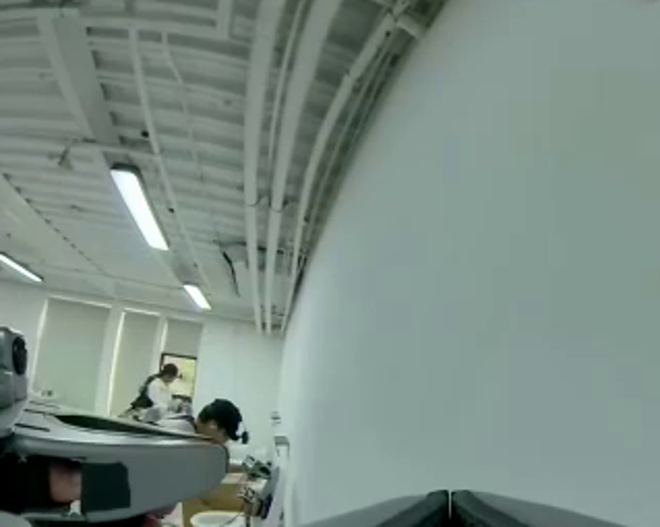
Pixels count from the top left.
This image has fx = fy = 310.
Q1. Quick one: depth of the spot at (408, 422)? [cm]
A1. ~36.3 cm

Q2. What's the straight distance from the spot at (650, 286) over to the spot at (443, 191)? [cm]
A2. ~34.9 cm

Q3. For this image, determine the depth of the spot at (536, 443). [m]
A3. ~0.157 m

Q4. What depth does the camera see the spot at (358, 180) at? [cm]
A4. ~128.0 cm

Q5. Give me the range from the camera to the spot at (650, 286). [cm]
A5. ~11.2 cm

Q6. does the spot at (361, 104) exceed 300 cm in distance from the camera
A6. No

